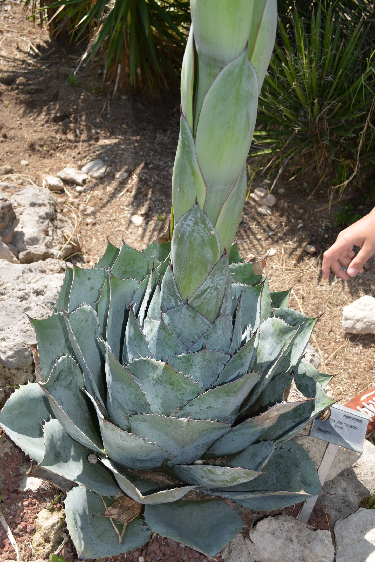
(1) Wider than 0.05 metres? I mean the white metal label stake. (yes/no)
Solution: yes
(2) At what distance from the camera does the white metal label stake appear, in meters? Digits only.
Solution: 1.24
